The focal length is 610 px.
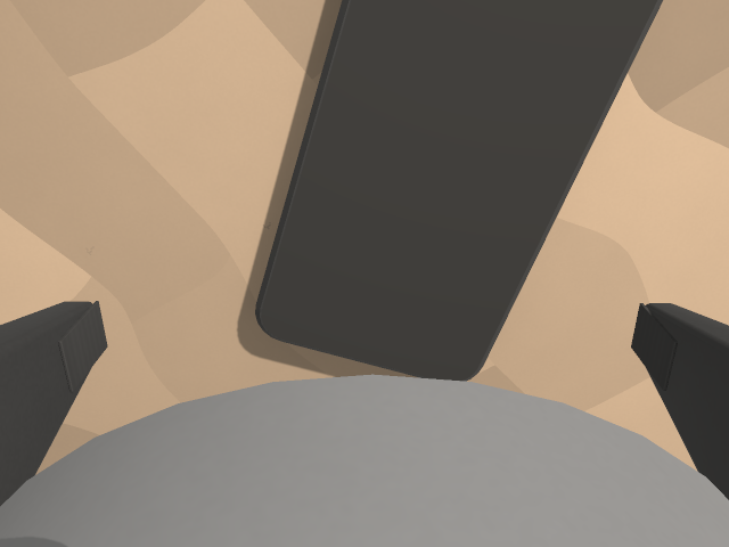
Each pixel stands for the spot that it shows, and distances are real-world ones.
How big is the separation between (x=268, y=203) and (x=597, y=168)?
0.089 metres

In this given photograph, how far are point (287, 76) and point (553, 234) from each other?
0.083 meters

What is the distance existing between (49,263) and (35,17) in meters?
0.064

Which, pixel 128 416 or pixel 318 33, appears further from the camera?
pixel 128 416

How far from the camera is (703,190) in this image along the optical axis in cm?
16.2

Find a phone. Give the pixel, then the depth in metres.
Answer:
[439,172], 0.152 metres

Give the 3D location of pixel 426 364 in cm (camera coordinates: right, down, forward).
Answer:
(1.8, 2.7, 17.7)

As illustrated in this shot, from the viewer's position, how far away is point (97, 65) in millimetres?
149

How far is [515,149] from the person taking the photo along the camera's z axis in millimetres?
149

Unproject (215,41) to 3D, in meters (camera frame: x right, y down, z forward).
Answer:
(-0.035, -0.055, 0.146)

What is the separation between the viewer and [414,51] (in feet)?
0.455

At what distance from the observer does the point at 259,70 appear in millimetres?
149

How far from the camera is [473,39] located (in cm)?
13.8

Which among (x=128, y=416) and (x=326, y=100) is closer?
(x=326, y=100)

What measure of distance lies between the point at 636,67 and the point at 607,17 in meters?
0.019

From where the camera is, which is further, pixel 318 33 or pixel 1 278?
pixel 1 278

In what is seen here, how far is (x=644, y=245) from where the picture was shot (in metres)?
0.169

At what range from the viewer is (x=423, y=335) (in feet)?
0.567
